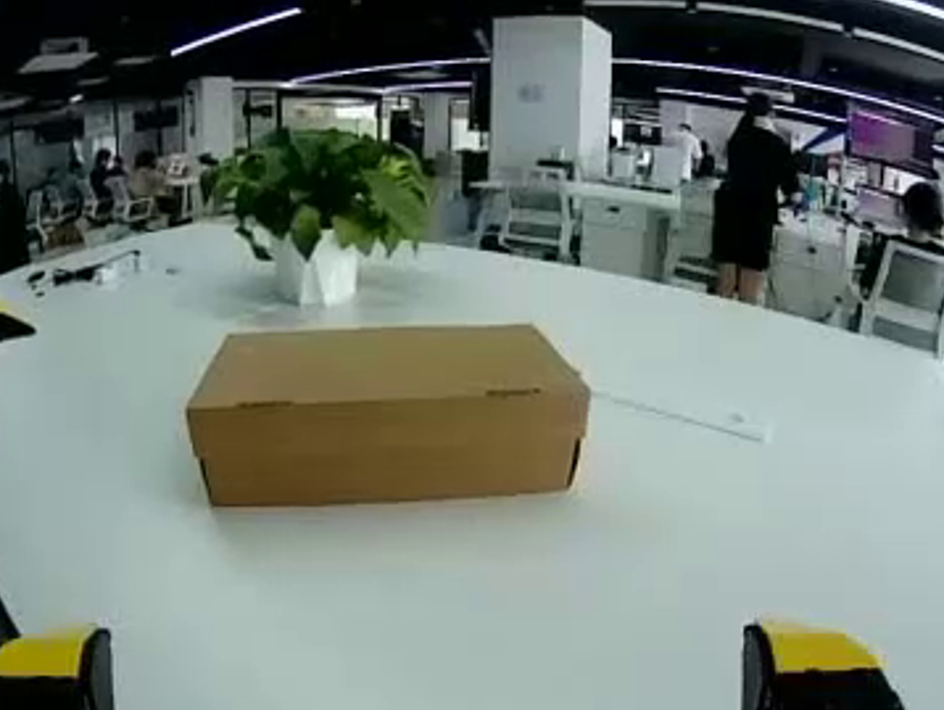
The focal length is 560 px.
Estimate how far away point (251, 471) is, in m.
0.400
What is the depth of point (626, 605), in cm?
32.2
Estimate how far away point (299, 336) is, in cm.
49.9
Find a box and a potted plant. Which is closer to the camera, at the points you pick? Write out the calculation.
Box: pixel (399, 413), depth ≈ 39.1 cm
Potted plant: pixel (328, 196), depth ≈ 79.1 cm
Depths: 39.1 < 79.1
Closer: box
